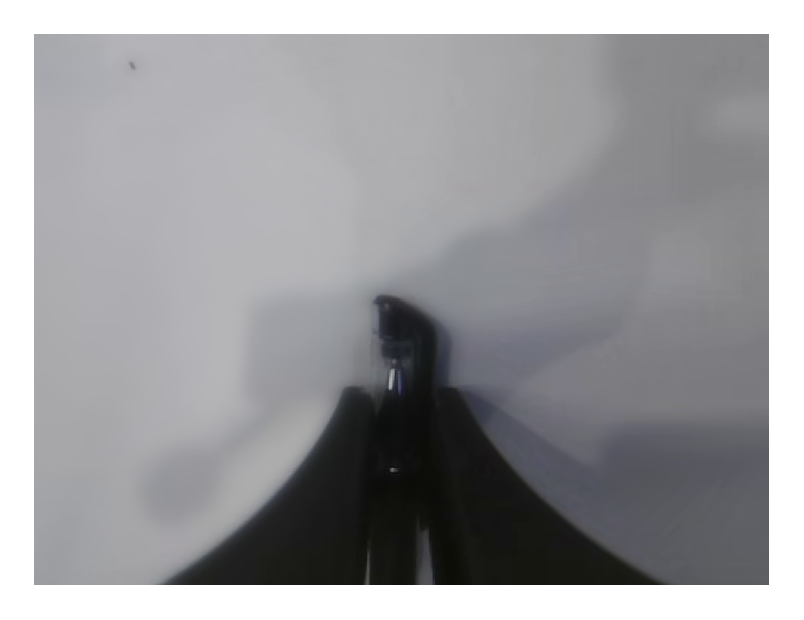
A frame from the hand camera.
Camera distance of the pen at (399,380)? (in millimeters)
about 108 millimetres
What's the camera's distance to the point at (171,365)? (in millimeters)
about 122 millimetres
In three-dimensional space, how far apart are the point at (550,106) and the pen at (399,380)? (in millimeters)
about 58 millimetres
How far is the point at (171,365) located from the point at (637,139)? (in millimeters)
about 104 millimetres
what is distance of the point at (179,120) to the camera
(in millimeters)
about 114 millimetres
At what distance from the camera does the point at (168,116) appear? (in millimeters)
about 114 millimetres
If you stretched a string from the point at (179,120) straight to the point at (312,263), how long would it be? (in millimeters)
about 39 millimetres
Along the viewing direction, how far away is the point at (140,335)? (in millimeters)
about 122 millimetres
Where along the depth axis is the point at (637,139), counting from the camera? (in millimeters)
about 103 millimetres
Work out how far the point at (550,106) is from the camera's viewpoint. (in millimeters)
about 105 millimetres
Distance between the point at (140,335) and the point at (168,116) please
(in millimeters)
about 47 millimetres
